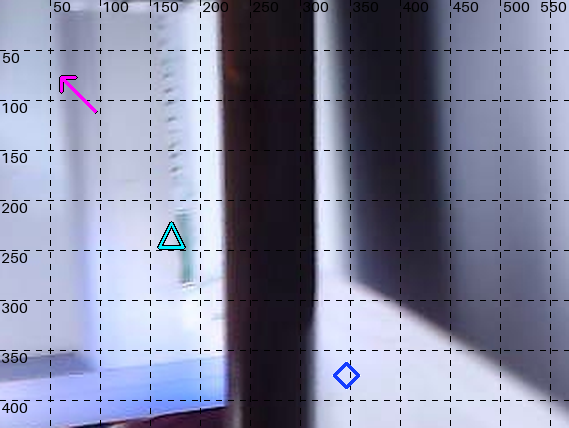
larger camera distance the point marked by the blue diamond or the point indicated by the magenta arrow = the point indicated by the magenta arrow
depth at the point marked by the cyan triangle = 792 mm
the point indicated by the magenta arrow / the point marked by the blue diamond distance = 475 mm
